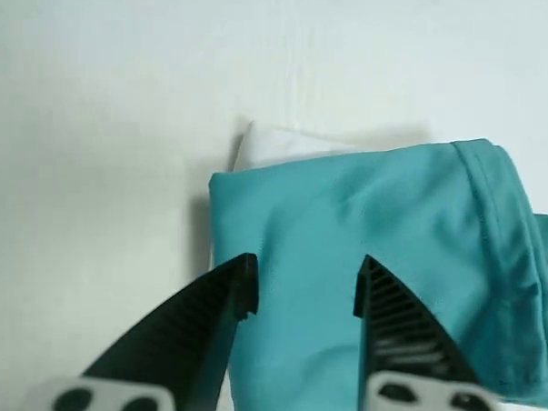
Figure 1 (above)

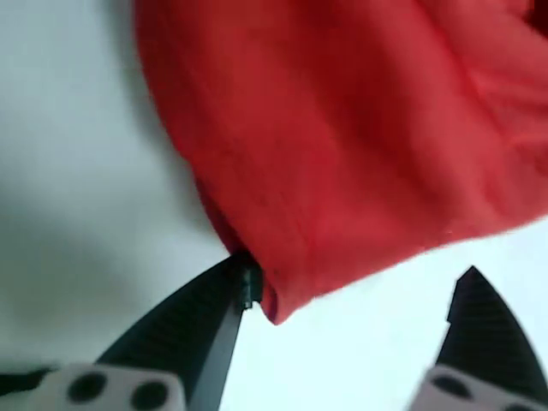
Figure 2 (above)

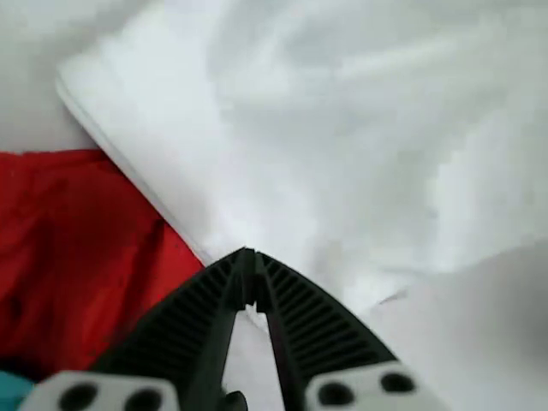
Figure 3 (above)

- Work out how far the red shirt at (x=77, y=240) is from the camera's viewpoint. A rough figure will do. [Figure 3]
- 17 centimetres
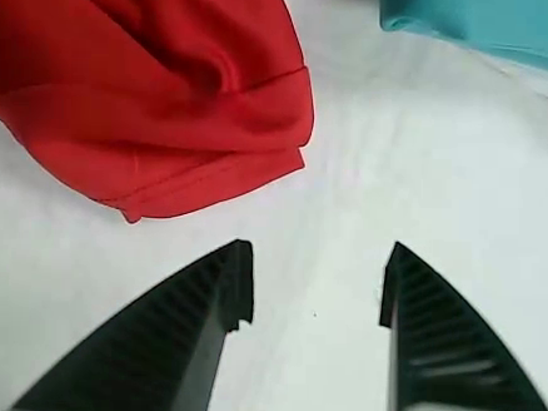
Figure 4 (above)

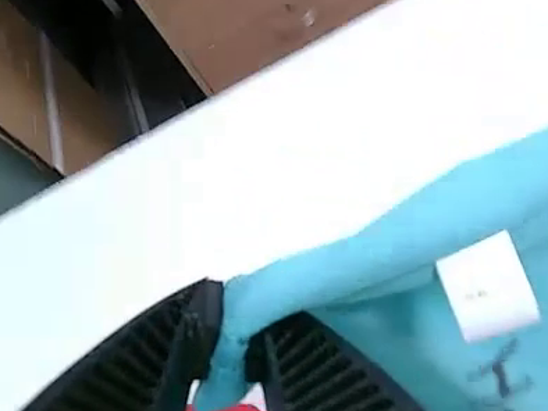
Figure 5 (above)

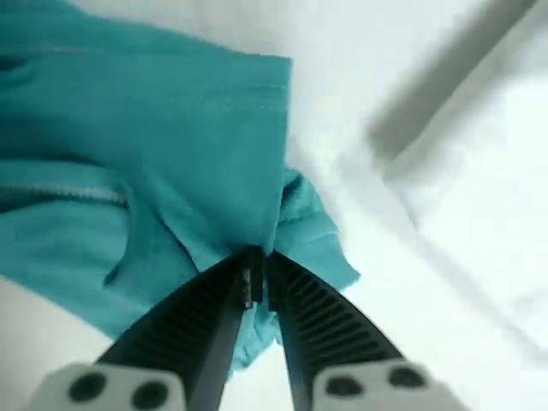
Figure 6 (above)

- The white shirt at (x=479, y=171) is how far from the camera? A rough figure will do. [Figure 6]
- 12 centimetres
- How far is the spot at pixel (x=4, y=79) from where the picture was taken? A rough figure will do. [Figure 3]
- 14 centimetres
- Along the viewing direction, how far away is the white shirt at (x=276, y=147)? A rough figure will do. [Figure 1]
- 23 centimetres
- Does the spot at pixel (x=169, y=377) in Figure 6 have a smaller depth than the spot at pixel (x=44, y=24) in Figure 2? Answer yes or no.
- yes
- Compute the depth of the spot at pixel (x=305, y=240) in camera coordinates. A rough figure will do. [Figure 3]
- 18 centimetres
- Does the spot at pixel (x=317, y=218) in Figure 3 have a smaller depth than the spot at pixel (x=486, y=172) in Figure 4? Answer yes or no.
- yes
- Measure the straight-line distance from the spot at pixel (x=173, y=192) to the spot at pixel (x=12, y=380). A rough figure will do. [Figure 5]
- 19 centimetres
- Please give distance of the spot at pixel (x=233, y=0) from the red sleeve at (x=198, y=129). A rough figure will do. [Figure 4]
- 5 centimetres
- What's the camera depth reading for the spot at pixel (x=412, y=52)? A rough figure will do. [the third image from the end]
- 22 centimetres
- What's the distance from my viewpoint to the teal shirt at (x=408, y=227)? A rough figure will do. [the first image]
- 21 centimetres
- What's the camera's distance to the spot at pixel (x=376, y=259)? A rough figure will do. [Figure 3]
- 18 centimetres
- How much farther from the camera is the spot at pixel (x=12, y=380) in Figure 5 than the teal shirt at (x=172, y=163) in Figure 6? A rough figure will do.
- 33 centimetres
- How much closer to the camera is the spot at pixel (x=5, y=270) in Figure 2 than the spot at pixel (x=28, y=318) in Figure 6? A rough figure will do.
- 6 centimetres
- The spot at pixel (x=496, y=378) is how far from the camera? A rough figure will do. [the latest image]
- 19 centimetres
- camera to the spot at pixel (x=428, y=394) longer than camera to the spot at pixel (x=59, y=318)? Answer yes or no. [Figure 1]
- no
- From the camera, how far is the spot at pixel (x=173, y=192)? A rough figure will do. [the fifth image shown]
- 50 centimetres
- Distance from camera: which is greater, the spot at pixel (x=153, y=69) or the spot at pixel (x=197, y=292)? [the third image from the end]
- the spot at pixel (x=153, y=69)
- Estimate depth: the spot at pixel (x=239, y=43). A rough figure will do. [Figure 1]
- 25 centimetres
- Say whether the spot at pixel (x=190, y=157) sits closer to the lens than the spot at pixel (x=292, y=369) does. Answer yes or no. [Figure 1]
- no
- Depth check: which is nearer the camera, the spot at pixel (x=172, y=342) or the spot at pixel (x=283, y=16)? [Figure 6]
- the spot at pixel (x=172, y=342)
